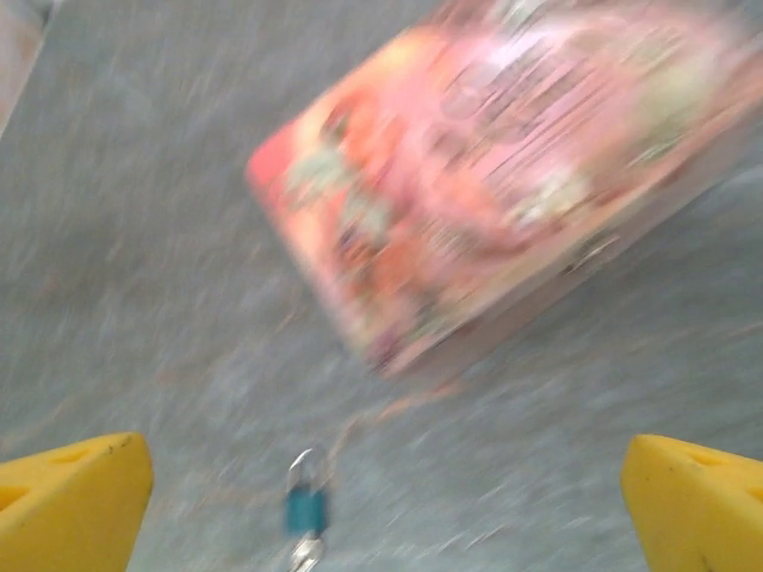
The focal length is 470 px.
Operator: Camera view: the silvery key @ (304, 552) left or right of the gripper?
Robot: Left
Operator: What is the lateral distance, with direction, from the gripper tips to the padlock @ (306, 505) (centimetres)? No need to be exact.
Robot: 5 cm left
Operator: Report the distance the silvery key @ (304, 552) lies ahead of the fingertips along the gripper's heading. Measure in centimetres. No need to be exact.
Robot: 12 cm
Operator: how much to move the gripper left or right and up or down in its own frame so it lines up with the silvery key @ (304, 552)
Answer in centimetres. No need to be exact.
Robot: 5 cm left, 20 cm down
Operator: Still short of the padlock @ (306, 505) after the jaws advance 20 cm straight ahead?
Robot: No
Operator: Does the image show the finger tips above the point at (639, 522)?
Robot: Yes
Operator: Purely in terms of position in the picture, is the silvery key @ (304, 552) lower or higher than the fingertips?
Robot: Lower
